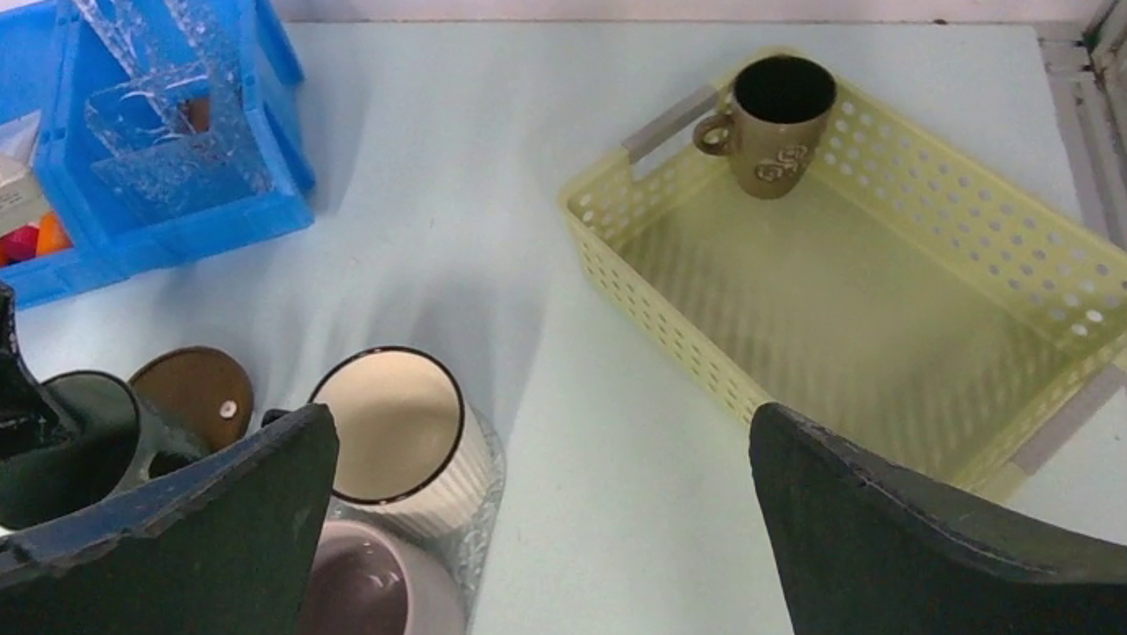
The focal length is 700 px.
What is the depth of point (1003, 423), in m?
0.424
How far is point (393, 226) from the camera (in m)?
0.558
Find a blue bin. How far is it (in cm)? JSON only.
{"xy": [145, 247], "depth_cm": 51.8}
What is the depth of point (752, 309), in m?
0.481
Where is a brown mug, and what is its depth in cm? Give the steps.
Position in the image: (764, 133)
Opposite edges: (732, 88), (812, 152)
Size in pixels = sqrt((812 - 732)^2 + (152 - 88)^2) = 102 px
Actual size ≈ 7.0 cm
Distance from the camera = focal length * actual size / size in pixels = 700 * 7.0 / 102 = 48.0 cm
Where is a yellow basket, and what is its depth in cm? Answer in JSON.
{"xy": [894, 301], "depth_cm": 47.1}
